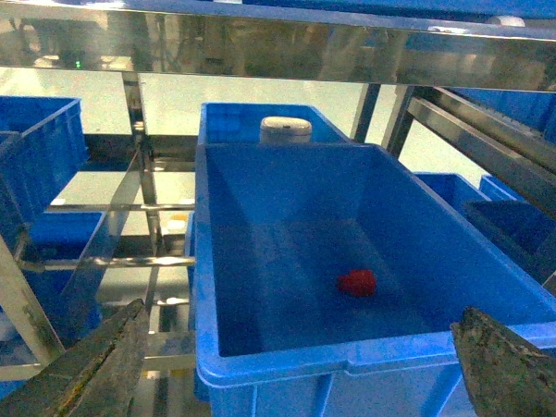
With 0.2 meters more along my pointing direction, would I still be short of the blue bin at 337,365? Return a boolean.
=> False
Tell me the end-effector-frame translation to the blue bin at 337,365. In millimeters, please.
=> Right by 44 millimeters, then down by 169 millimeters, then forward by 122 millimeters
